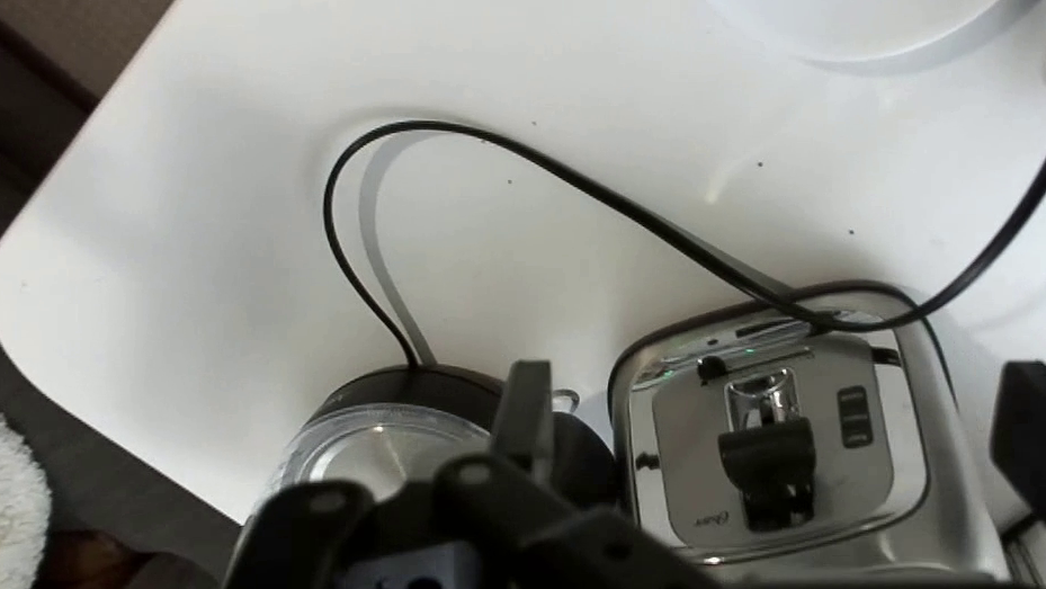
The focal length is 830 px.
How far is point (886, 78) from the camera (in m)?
0.385
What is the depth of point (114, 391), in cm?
51.4
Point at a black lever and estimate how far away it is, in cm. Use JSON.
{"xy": [768, 465], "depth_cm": 32.8}
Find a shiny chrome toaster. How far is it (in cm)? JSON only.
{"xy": [955, 476], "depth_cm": 32.7}
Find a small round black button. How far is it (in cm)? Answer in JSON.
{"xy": [712, 371], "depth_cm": 40.9}
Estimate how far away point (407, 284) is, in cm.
46.1
